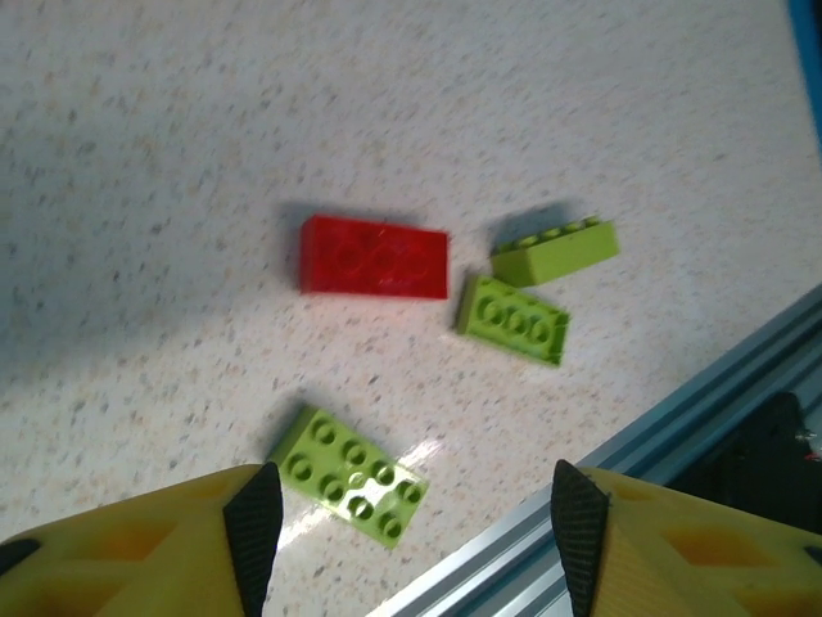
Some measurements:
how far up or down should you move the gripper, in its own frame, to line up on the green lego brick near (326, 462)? down: 7.3 centimetres
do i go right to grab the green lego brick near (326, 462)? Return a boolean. false
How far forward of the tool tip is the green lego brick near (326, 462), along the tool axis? approximately 8.2 centimetres
